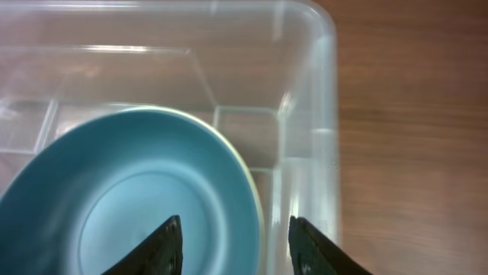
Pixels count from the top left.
The planar move that aligns the end effector with the container seen at column 226, row 60 is 1.4 centimetres left and 4.3 centimetres up.
Lining my fingers up with the light blue bowl seen at column 145, row 166 takes a sideways move of 9.4 centimetres left.
For the fingertips to be even with the light blue bowl seen at column 145, row 166, the arm must advance 13.3 centimetres.
